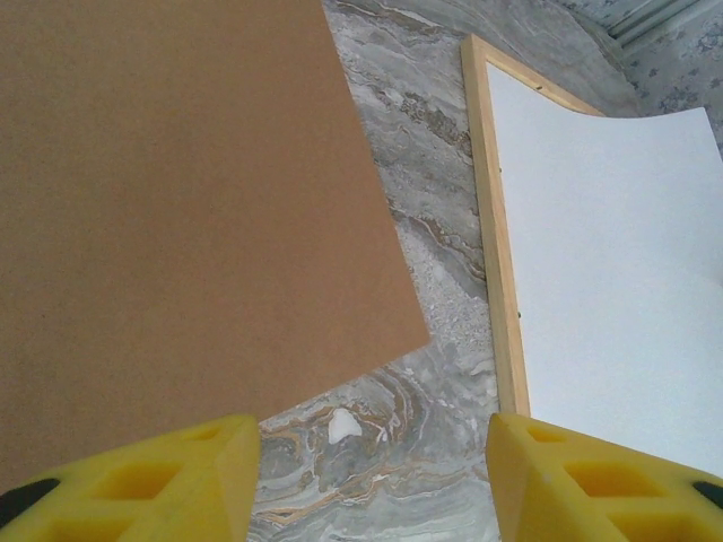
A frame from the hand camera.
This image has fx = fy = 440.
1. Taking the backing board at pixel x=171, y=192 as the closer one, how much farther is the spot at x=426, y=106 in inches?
5.2
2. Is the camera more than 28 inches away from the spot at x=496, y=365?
no
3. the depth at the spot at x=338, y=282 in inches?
10.2
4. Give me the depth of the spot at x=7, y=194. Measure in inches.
6.9
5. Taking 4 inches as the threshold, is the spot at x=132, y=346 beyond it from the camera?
yes
